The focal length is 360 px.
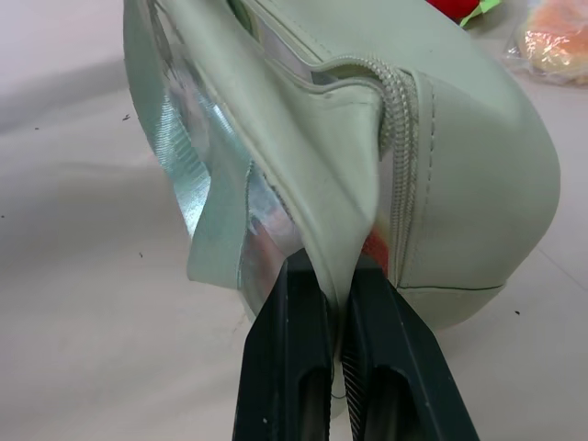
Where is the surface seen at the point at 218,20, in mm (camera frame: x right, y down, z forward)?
(-18, -52, 93)

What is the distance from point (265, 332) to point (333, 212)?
0.027 meters

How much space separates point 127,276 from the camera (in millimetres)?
225

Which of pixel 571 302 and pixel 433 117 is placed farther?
pixel 571 302

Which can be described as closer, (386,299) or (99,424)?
(386,299)

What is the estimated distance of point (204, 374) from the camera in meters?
0.190

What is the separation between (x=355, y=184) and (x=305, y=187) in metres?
0.012

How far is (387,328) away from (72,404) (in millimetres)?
191

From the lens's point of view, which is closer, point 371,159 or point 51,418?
point 371,159

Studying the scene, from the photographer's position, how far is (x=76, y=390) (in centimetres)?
18.7

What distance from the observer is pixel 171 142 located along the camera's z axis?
191 mm

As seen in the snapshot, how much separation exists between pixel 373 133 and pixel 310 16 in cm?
5.8

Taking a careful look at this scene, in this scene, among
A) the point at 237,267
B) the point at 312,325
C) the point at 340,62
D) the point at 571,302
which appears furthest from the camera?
the point at 571,302

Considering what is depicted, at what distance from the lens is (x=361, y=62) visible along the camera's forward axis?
85 millimetres

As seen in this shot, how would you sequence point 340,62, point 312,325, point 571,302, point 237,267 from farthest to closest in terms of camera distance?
1. point 571,302
2. point 237,267
3. point 340,62
4. point 312,325

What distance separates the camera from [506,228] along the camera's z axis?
0.333 feet

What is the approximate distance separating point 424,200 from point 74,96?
14.38 inches

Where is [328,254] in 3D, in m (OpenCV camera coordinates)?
(0.008, 0.007, 0.070)

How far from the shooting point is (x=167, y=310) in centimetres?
21.1

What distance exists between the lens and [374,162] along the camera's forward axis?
0.080 meters

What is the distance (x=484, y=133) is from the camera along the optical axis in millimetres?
86

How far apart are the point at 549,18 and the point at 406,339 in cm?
39.8

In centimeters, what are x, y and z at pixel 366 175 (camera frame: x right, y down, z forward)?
(1.7, -1.0, 7.9)
